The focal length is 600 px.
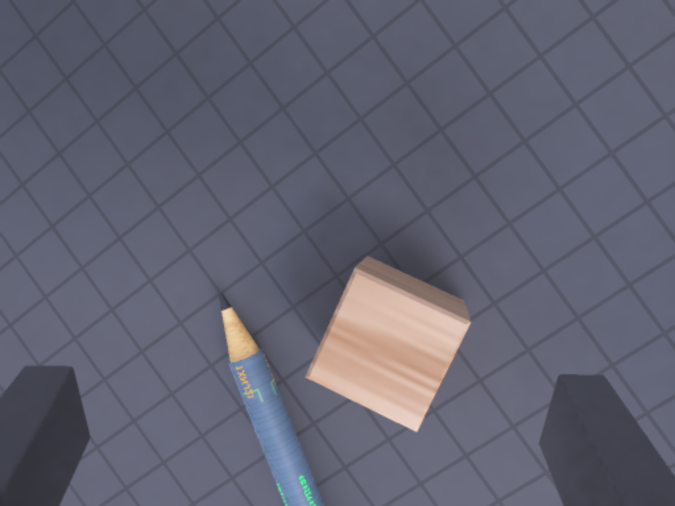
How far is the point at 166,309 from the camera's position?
22.6 cm

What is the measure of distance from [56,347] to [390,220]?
0.141m

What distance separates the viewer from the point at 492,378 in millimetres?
210

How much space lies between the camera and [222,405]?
0.226 metres

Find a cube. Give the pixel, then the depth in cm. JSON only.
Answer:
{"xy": [390, 343], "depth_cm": 17.6}

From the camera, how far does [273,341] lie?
0.725 feet

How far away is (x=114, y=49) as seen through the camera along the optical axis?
0.220 meters

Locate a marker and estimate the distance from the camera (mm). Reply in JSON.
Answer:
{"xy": [268, 414], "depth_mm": 210}

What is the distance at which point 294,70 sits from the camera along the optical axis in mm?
210

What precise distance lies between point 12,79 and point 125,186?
6.1 centimetres

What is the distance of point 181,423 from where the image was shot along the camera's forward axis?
9.05 inches

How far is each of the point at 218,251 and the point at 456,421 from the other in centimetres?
10.7

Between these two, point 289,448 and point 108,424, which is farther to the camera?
point 108,424

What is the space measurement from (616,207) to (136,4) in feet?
0.602

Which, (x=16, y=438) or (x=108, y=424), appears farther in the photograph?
(x=108, y=424)

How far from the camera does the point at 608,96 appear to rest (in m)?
0.195

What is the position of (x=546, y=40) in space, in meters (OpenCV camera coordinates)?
(0.069, -0.070, 0.197)

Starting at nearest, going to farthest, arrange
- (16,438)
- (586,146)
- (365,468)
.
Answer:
(16,438) < (586,146) < (365,468)

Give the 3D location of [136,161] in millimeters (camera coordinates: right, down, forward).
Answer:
(-75, -34, 222)
